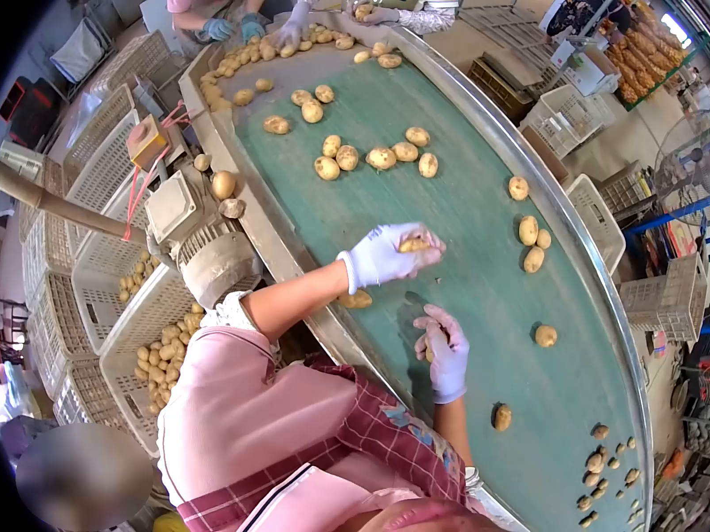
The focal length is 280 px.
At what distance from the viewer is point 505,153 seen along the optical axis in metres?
0.517

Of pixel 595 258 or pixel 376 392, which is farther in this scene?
pixel 595 258

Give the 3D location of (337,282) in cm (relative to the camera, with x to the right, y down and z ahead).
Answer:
(-2.2, 2.1, 35.1)

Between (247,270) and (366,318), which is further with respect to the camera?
(366,318)

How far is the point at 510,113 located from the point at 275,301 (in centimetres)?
211.1

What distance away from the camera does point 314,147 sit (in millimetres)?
519

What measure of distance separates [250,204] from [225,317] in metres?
0.203

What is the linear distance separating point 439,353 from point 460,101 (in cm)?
56.2

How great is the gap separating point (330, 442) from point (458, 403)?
0.253m

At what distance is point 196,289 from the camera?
0.394 metres

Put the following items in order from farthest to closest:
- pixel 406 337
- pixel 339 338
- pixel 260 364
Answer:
pixel 406 337 > pixel 339 338 > pixel 260 364

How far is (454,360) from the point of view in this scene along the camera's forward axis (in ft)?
1.233

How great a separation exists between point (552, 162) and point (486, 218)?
58.6 cm

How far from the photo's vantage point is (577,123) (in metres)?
1.364

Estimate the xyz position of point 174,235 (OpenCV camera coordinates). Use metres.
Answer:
(-0.292, -0.048, 0.370)

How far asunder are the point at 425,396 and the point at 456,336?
15.4 cm

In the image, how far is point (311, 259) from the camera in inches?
18.58

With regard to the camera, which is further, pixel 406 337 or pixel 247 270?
pixel 406 337

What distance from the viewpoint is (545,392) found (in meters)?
0.445

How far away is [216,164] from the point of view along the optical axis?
459 mm

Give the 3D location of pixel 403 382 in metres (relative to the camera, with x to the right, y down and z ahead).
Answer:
(0.084, 0.209, 0.456)

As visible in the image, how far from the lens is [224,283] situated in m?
0.394

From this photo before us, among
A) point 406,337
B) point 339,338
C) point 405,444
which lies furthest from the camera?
point 406,337
